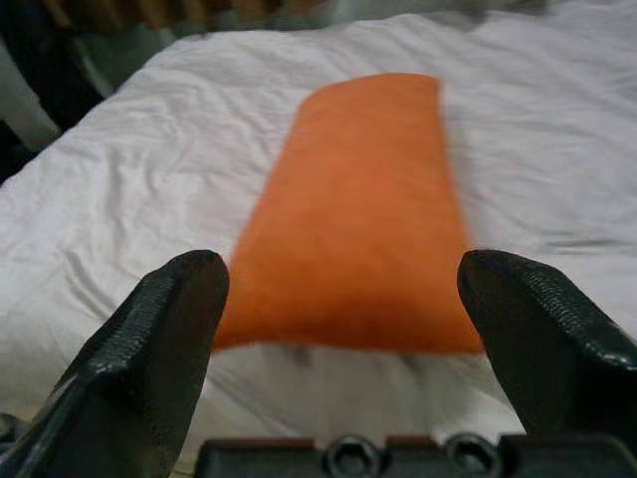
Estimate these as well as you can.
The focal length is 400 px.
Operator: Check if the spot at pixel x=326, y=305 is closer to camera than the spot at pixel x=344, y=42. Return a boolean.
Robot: true
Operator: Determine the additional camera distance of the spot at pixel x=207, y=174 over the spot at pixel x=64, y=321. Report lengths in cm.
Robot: 16.0
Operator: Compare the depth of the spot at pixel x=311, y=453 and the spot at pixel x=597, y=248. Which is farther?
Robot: spot at pixel x=597, y=248
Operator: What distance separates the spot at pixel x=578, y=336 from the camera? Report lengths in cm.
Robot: 6.3
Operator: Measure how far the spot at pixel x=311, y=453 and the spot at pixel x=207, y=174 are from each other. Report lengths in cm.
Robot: 61.5
